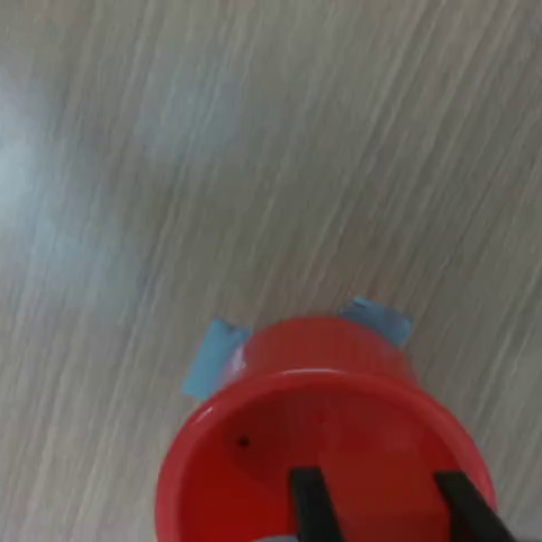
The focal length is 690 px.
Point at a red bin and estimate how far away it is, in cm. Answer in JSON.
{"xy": [364, 414], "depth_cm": 25.9}
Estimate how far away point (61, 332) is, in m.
0.269
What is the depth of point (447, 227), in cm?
24.5
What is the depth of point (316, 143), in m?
0.242
